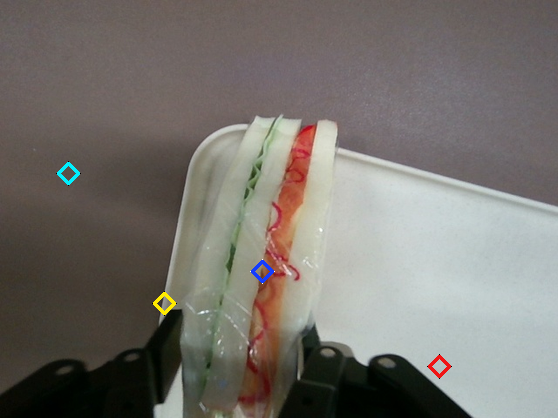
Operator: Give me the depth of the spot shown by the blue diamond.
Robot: 13.4 cm
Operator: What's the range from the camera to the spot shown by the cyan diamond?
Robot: 22.0 cm
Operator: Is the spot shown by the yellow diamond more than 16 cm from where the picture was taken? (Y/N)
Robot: Y
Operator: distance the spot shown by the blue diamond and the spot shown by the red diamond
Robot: 16.8 cm
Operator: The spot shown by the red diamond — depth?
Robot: 22.7 cm
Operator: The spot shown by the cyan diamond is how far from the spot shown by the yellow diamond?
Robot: 10.7 cm
